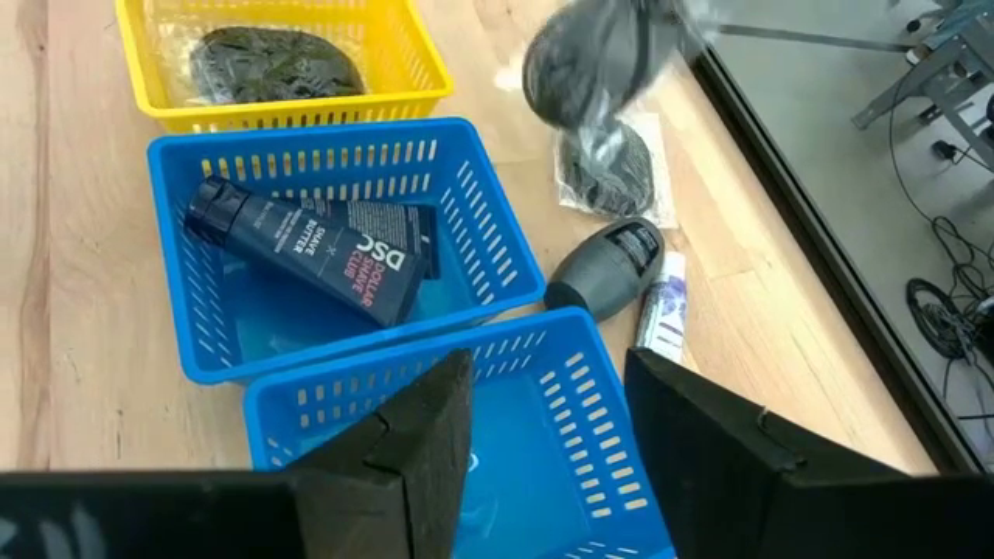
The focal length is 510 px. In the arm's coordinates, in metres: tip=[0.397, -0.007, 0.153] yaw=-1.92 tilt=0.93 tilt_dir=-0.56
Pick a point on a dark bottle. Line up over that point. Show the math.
Dark bottle: at (264, 230)
Going straight down, the gripper lands at: (430, 487)
Offset right in the picture: about -0.088 m
Offset up in the picture: about 0.088 m
Picture right, in the arm's axes = (cos(yaw), sin(yaw)) = (cos(-1.92), sin(-1.92)) = (-0.342, -0.940)
Picture up, in the arm's axes = (-sin(yaw), cos(yaw)) = (0.940, -0.342)
Move = offset right * picture right + offset up * picture up = -0.088 * (-0.342, -0.940) + 0.088 * (0.940, -0.342) = (0.113, 0.053) m
Goal = tip + move = (0.397, -0.007) + (0.113, 0.053) = (0.510, 0.046) m
Distance to move = sqrt(0.113^2 + 0.053^2) = 0.125 m
Lined up before moving (within 0.02 m)? 0.125 >= 0.02, so no
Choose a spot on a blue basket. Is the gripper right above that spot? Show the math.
Blue basket: at (257, 326)
Going straight down, the gripper lands at: (430, 487)
Offset right in the picture: about -0.091 m
Offset up in the picture: about 0.067 m
Picture right, in the arm's axes = (cos(yaw), sin(yaw)) = (cos(-1.92), sin(-1.92)) = (-0.342, -0.940)
Picture up, in the arm's axes = (-sin(yaw), cos(yaw)) = (0.940, -0.342)
Move = offset right * picture right + offset up * picture up = -0.091 * (-0.342, -0.940) + 0.067 * (0.940, -0.342) = (0.094, 0.063) m
Goal = tip + move = (0.397, -0.007) + (0.094, 0.063) = (0.491, 0.056) m
Distance to move = sqrt(0.094^2 + 0.063^2) = 0.113 m
Lined up (within 0.02 m)? 0.113 >= 0.02, so no
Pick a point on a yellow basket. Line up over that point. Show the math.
Yellow basket: at (375, 28)
Going straight down, the gripper lands at: (430, 487)
Offset right in the picture: about -0.064 m
Offset up in the picture: about 0.275 m
Picture right, in the arm's axes = (cos(yaw), sin(yaw)) = (cos(-1.92), sin(-1.92)) = (-0.342, -0.940)
Picture up, in the arm's axes = (-sin(yaw), cos(yaw)) = (0.940, -0.342)
Move = offset right * picture right + offset up * picture up = -0.064 * (-0.342, -0.940) + 0.275 * (0.940, -0.342) = (0.280, -0.034) m
Goal = tip + move = (0.397, -0.007) + (0.280, -0.034) = (0.677, -0.041) m
Distance to move = sqrt(0.280^2 + (-0.034)^2) = 0.282 m
Lined up before moving (within 0.02 m)? 0.282 >= 0.02, so no
